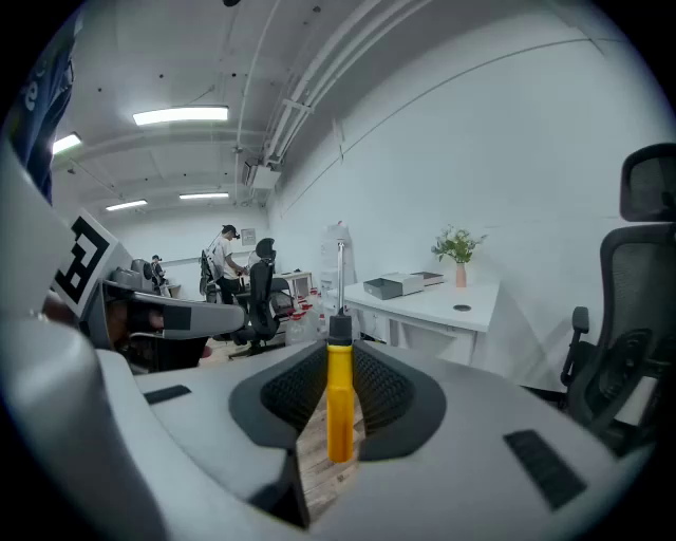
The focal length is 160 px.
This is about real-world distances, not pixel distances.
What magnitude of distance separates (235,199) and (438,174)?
5.643m

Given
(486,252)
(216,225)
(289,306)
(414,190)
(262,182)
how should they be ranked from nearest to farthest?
(486,252) < (414,190) < (289,306) < (262,182) < (216,225)

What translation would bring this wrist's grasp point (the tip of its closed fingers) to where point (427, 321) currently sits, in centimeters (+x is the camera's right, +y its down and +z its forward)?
(33.3, 15.2, 43.1)

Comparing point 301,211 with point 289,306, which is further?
point 301,211

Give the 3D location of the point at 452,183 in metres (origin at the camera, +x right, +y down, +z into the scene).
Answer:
(0.716, -0.531, 0.826)

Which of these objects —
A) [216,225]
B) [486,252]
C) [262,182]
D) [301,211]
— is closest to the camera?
[486,252]

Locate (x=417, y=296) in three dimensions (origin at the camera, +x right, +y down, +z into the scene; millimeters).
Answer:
(381, 145, 731)

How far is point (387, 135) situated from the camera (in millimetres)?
1135

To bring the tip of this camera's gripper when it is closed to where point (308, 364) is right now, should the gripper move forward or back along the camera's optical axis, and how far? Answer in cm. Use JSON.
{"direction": "back", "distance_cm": 2.2}

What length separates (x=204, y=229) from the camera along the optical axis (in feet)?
13.980

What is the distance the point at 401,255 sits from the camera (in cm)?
125.4

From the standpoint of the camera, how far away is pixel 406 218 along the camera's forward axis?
1168mm

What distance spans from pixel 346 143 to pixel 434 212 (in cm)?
133.2

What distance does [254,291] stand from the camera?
1237 millimetres

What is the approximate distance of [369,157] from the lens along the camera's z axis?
1.359m

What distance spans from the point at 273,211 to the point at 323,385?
5296 mm

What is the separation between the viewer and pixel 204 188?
11.796 feet

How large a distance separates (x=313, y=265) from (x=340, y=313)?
2653 mm

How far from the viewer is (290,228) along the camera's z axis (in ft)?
11.281

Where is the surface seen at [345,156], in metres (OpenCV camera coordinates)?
(0.069, -1.256, 1.620)

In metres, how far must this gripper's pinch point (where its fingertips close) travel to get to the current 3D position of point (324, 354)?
0.009

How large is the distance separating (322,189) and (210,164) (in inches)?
129.63

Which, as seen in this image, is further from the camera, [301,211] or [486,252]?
[301,211]

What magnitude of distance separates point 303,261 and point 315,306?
1189 millimetres

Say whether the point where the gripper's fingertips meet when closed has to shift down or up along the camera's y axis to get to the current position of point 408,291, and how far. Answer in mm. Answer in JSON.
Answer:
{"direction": "down", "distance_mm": 71}

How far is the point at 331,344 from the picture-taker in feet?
0.352

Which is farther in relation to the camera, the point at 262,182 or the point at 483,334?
the point at 262,182
